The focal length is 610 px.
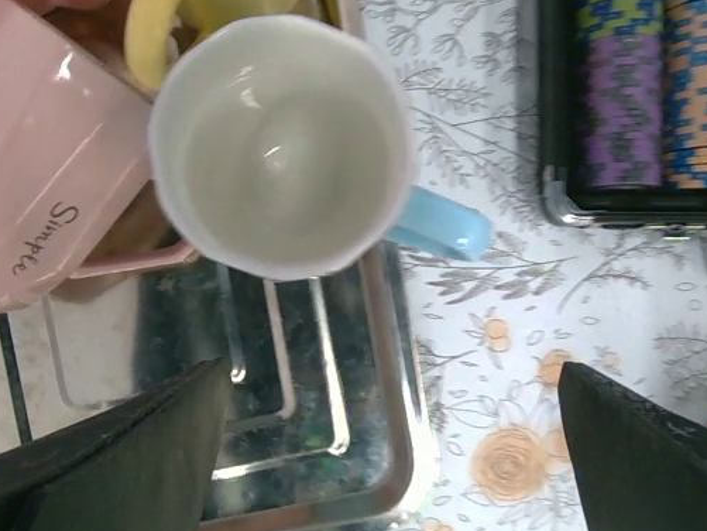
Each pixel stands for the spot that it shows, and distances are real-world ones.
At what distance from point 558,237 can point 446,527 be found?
16.1 centimetres

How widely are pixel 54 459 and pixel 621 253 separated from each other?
291mm

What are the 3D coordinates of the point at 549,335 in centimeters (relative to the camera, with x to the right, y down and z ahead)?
(10.3, 3.6, 30.8)

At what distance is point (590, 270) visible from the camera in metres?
0.31

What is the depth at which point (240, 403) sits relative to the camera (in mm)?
303

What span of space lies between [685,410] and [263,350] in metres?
0.23

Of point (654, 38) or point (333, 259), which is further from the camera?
point (654, 38)

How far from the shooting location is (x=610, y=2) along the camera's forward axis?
0.27m

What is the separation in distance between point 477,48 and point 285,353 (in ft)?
0.60

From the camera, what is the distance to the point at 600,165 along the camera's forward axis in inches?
10.55

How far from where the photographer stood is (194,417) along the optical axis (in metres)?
0.13

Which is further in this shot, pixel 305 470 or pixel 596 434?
pixel 305 470

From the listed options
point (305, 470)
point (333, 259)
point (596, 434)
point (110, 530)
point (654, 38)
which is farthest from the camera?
point (305, 470)

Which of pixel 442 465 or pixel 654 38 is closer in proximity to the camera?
pixel 654 38

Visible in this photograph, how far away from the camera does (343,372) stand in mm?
304

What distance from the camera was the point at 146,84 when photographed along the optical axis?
8.87 inches

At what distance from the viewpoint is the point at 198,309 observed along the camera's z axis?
30.4cm

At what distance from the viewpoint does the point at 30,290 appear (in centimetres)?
25.2

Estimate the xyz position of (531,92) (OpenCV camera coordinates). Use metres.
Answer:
(0.092, -0.089, 0.310)

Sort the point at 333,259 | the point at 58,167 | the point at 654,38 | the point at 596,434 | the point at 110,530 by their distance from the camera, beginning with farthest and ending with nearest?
the point at 654,38
the point at 58,167
the point at 333,259
the point at 596,434
the point at 110,530

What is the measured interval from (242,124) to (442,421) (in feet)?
0.58

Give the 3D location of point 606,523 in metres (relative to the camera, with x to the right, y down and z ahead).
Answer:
(0.048, 0.049, 0.109)

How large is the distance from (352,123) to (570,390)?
122 mm
